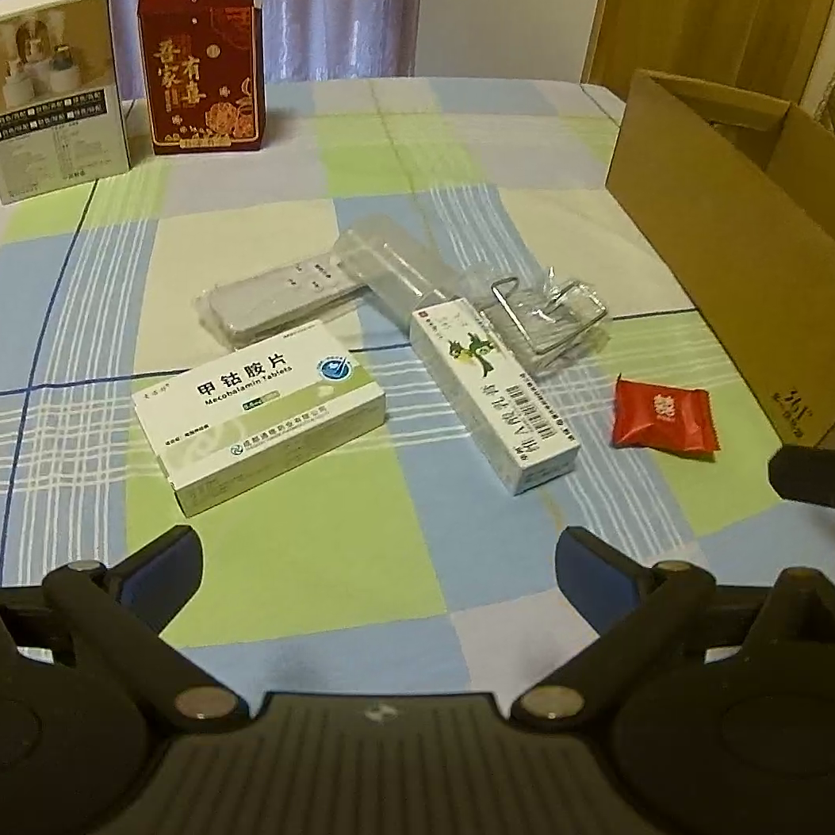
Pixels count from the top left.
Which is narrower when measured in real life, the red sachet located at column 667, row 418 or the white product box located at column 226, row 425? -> red sachet
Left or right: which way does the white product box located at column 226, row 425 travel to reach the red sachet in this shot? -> right
